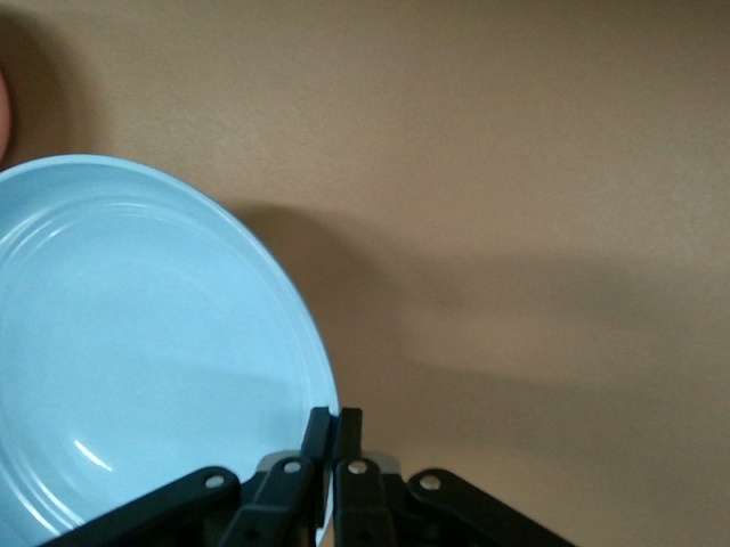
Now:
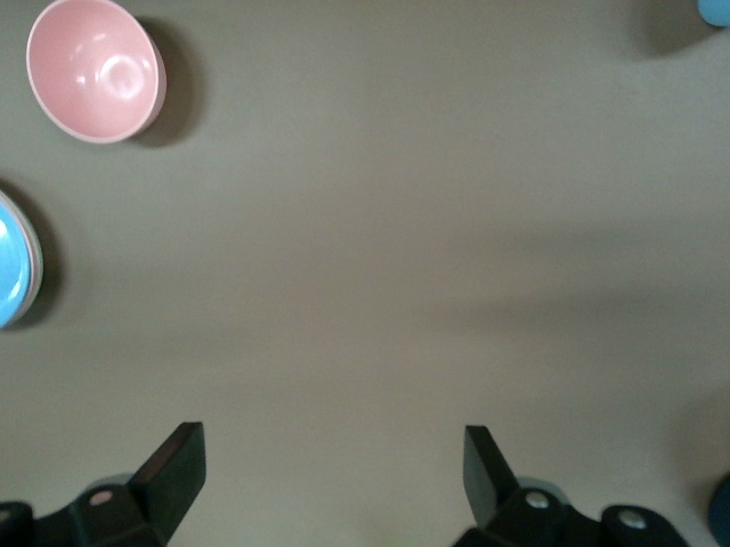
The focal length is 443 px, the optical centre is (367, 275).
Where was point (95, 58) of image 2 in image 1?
out of view
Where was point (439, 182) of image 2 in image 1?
[484, 433]
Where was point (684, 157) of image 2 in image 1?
out of view
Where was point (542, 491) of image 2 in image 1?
on the gripper
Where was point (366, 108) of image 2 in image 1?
[379, 271]
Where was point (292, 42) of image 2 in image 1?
[267, 117]
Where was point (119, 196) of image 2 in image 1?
out of view
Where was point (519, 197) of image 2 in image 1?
[626, 494]
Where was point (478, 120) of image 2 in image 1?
[585, 342]
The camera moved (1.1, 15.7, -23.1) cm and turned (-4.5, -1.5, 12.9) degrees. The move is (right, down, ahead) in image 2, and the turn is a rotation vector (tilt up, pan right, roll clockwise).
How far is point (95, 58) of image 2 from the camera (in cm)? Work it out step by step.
In image 1: out of view, so can't triangulate
Depth ≈ 47.6 cm
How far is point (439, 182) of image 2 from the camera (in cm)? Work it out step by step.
In image 1: (484, 433)
Lens distortion: small
Without the rotation = (484, 433) rotated by (4.5, 1.5, -12.9) degrees = (522, 366)
Shift in y = 366 - 182 = 184 px
Pixels from centre = 366 - 275 = 91 px
Depth = (focal length * move down - pixels from centre * move ahead) / shift = (443 * 15.7 - 91 * (-23.1)) / 184 = (6955.1 - (-2102.1)) / 184 = 9057.2 / 184 = 49.2 cm
